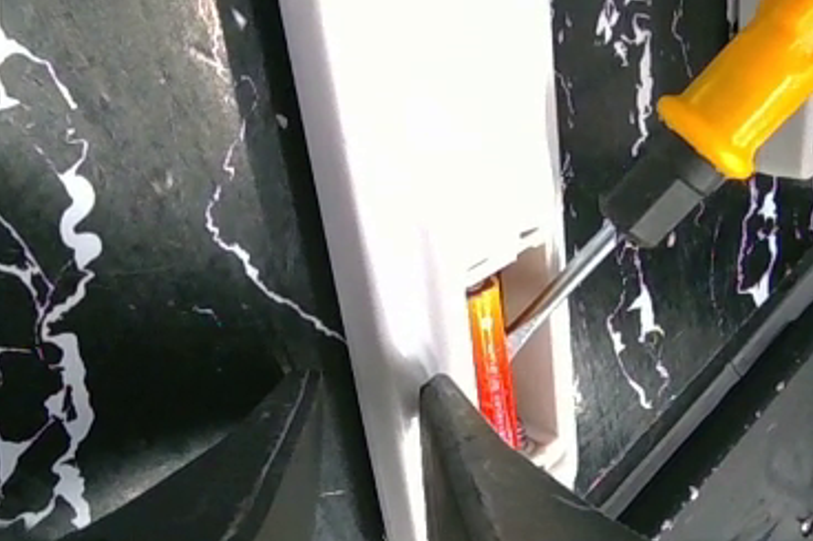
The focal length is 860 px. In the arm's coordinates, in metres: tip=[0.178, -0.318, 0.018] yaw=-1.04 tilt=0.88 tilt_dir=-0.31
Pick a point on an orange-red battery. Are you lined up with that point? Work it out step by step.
Orange-red battery: pixel (487, 296)
Going straight down, the gripper lands at: (367, 393)
Error right in the picture ≈ 0.025 m
Error up in the picture ≈ 0.013 m
Picture right, in the arm's axes = (cos(yaw), sin(yaw)) = (cos(-1.04), sin(-1.04)) = (0.506, -0.862)
Picture up, in the arm's axes = (-sin(yaw), cos(yaw)) = (0.862, 0.506)
Move = error right · picture right + error up · picture up = 0.025 · (0.506, -0.862) + 0.013 · (0.862, 0.506) = (0.024, -0.015) m
New position = tip + move = (0.178, -0.318) + (0.024, -0.015) = (0.202, -0.333) m
Distance to move = √(0.024² + (-0.015)²) = 0.028 m
Lined up (within 0.02 m)? 0.028 ≥ 0.02, so no
